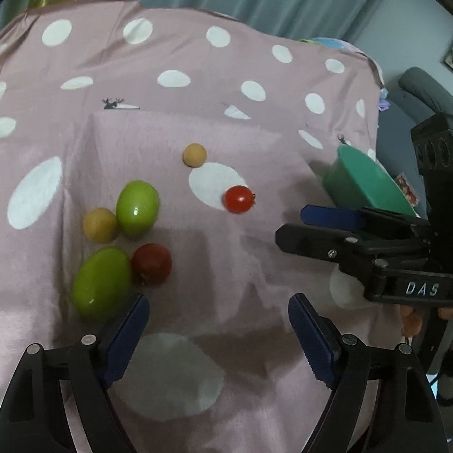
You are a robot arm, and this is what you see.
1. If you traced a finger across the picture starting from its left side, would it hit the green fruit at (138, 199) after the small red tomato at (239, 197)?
No.
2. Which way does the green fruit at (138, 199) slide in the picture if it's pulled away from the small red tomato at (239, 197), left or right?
Left.
